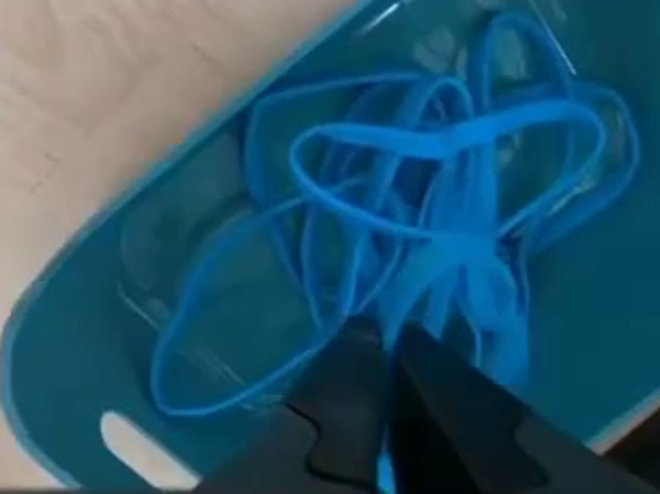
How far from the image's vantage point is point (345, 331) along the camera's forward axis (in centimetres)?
10.0

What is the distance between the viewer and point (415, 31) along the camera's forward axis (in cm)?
16.6

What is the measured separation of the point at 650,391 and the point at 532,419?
92 mm

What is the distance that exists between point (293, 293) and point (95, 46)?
7.8 centimetres

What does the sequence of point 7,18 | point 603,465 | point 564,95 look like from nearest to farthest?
point 603,465
point 7,18
point 564,95

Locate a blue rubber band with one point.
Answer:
(439,299)

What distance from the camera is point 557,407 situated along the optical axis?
0.163 metres

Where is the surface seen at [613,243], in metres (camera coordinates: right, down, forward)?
(0.074, -0.001, 0.181)

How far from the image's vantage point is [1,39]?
5.98 inches

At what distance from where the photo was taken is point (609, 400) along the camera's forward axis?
0.155 meters

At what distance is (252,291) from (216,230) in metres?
0.020

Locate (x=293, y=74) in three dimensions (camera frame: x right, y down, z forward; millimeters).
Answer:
(-9, -41, 164)

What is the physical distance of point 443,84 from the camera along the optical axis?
0.547 feet

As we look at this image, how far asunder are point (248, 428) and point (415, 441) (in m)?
0.109

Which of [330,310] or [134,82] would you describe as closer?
[134,82]

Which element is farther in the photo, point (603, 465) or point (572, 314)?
point (572, 314)

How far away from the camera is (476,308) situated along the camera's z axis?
0.580ft

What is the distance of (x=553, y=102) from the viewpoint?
0.561 feet
